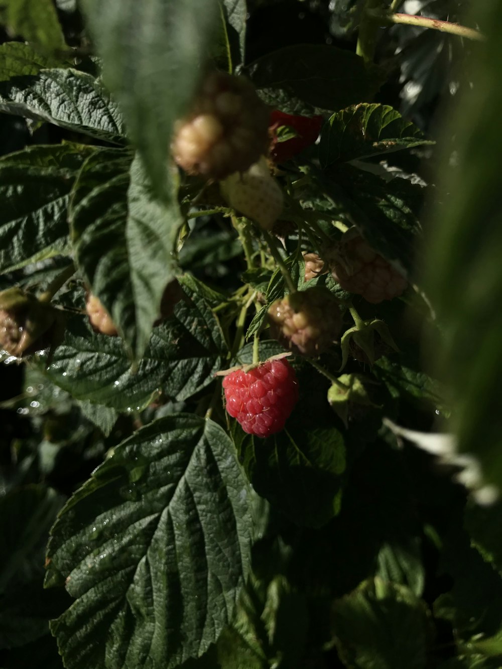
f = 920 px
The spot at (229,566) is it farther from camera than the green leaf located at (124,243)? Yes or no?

Yes.

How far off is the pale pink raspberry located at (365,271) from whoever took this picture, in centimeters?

About 23.5 cm.

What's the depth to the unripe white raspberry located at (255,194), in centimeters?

About 21.2 cm.

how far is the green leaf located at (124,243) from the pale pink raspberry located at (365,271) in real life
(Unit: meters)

About 0.067 m.

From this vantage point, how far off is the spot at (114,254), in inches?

About 7.8 in.

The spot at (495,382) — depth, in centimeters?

About 14.0 cm.

